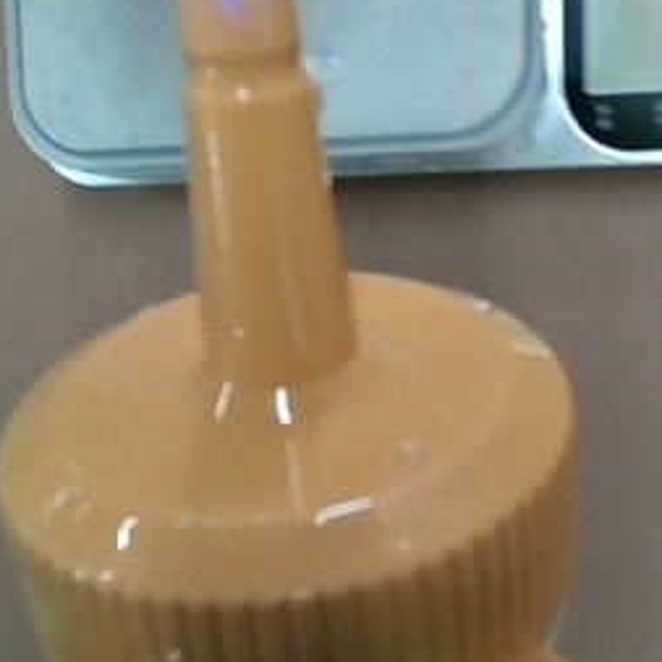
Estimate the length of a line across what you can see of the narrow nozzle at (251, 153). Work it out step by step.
True size ≈ 1.0 cm
Opposite edges: (190, 161), (320, 145)
Apparent size = sqrt((320 - 190)^2 + (161 - 145)^2) = 131 px
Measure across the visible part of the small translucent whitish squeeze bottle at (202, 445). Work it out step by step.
True size ≈ 4.9 cm
Opposite edges: (0, 448), (571, 442)
Apparent size = sqrt((571 - 0)^2 + (448 - 442)^2) = 571 px
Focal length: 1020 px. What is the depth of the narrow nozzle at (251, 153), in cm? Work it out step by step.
Distance from the camera = focal length * true size / apparent size = 1020 * 1.0 / 131 = 7.8 cm
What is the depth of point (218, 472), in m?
0.08
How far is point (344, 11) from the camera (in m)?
0.25
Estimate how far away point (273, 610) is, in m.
0.07
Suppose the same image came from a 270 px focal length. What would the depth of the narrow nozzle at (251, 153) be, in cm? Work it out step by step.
Distance from the camera = focal length * true size / apparent size = 270 * 1.0 / 131 = 2.1 cm
